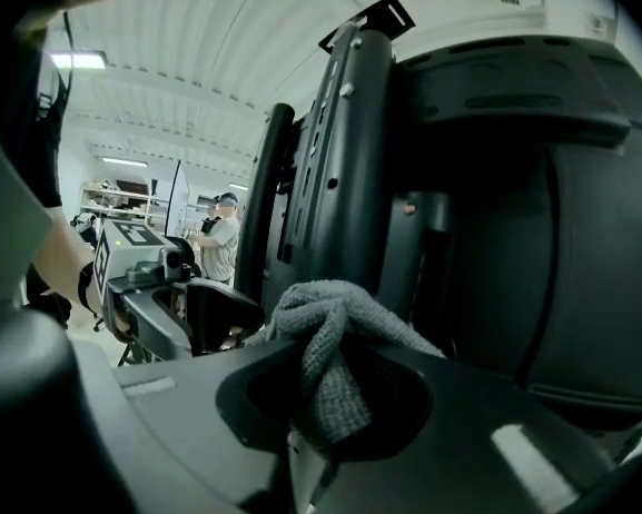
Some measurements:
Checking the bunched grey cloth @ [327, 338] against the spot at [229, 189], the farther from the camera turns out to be the spot at [229, 189].
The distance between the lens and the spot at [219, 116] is 1.8 metres.
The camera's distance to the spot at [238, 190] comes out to 4.3 metres.
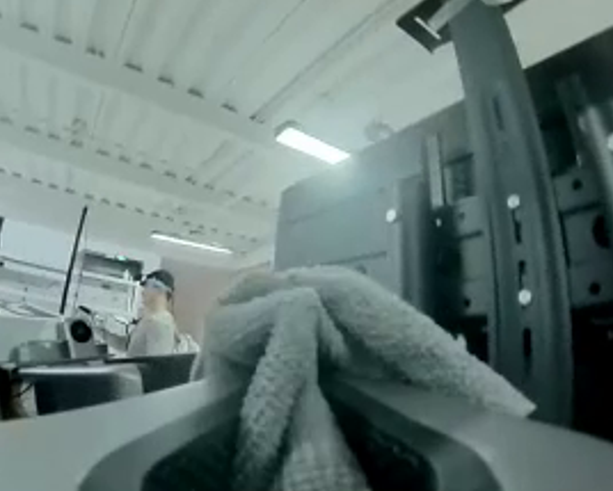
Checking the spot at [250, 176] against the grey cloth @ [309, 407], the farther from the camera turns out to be the spot at [250, 176].
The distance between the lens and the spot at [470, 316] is 0.3 metres.
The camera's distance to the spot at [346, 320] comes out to 0.1 metres.
